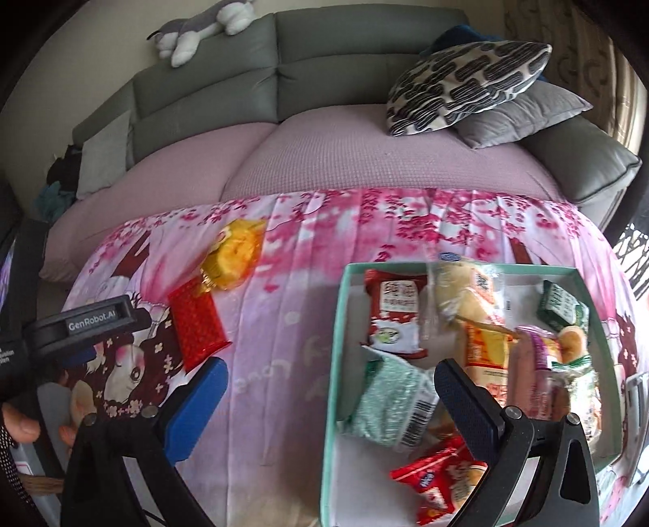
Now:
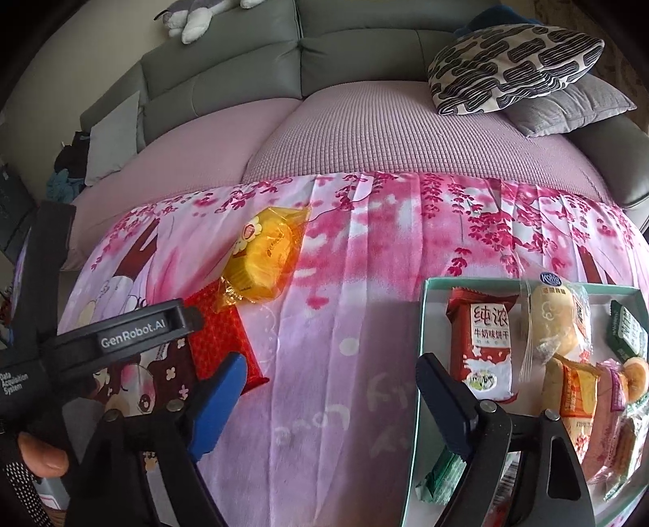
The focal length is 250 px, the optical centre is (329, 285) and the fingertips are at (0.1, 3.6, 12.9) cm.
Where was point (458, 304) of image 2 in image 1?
[372, 282]
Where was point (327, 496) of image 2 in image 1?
[272, 433]
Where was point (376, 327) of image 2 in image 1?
[313, 304]
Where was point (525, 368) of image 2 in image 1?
[430, 327]
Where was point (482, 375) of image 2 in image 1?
[388, 332]
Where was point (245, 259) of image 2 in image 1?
[218, 256]
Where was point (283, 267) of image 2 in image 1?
[247, 263]
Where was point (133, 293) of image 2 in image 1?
[129, 289]
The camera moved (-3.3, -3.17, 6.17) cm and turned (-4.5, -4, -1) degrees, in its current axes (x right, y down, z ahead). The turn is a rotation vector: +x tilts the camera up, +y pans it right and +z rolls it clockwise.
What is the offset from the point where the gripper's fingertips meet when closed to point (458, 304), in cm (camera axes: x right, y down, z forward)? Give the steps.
Same point in image 1: (372, 282)
Lens distortion: too large to triangulate
Estimated depth ≈ 15.0 cm
Right of the camera ≈ 8.6 cm
Down from the camera ≈ 1.2 cm
Offset = (right, down, depth) - fingertips = (8.6, 1.2, 15.0) - (0.1, 3.6, 12.9) = (8.5, -2.4, 2.1) cm
If I closed now, would that point be between the fingertips? no
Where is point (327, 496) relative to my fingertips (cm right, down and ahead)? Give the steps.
Same point in image 1: (272, 433)
Lens distortion: too large to triangulate
Estimated depth ≈ 11.8 cm
Right of the camera ≈ -0.1 cm
Down from the camera ≈ 13.6 cm
Offset = (right, down, depth) - fingertips = (-0.1, 13.6, 11.8) - (0.1, 3.6, 12.9) = (-0.2, 10.0, -1.1) cm
If I closed now, would that point be between the fingertips? no
